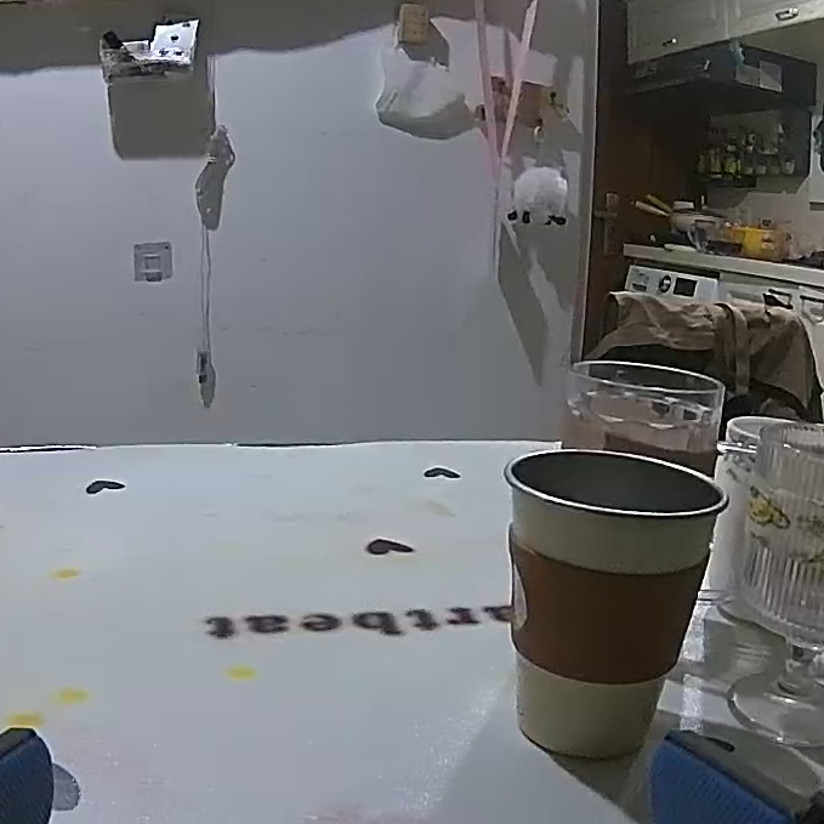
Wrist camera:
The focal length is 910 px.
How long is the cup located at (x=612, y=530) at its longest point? 12 cm
